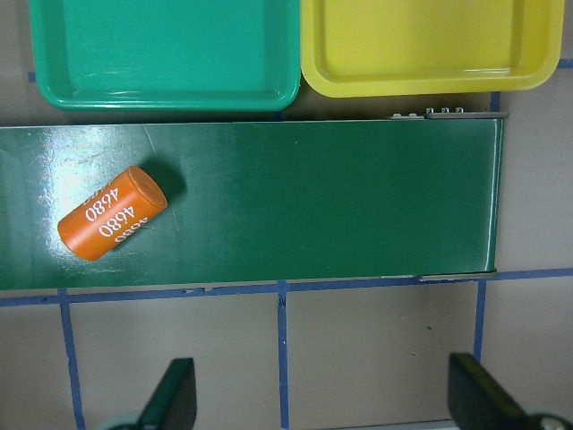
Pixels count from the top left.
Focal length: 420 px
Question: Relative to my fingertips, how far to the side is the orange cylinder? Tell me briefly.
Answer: 5.7 in left, roughly.

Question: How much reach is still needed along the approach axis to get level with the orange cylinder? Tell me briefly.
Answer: Approximately 7.7 in.

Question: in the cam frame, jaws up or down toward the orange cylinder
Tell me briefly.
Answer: Direction: up.

